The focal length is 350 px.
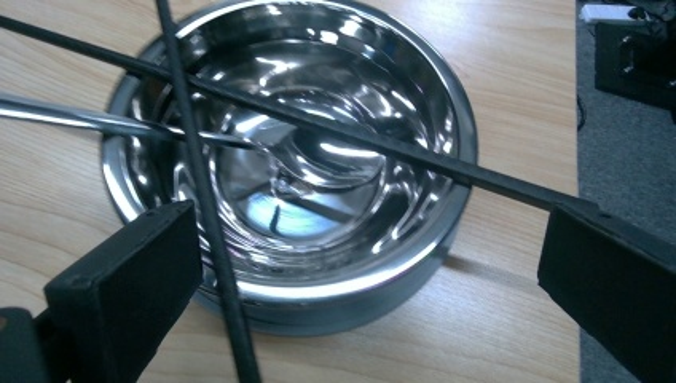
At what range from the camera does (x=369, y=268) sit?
0.356ft

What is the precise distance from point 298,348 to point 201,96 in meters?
0.115

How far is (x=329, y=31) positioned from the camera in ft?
0.531

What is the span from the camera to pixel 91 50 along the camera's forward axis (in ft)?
0.425

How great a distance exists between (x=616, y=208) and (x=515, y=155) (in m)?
0.958

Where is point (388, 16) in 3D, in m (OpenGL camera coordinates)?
(0.023, 0.079, -0.155)

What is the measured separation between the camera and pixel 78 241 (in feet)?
0.502

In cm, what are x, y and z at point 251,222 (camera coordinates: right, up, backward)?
(-3.8, -1.4, -15.5)

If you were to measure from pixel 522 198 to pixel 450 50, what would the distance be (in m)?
0.150

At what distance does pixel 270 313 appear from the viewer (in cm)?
14.3

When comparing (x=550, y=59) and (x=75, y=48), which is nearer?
(x=75, y=48)

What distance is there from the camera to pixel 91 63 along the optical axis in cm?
19.4

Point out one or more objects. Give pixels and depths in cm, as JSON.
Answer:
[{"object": "bowl", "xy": [359, 264], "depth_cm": 11.1}, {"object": "steel spoon", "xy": [120, 123], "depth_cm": 11.8}]

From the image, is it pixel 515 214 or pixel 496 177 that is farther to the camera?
pixel 515 214

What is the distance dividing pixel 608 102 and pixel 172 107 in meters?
1.302

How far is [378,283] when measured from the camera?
0.350 feet

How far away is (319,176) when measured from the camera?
161 millimetres

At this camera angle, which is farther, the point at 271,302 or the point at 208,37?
the point at 208,37
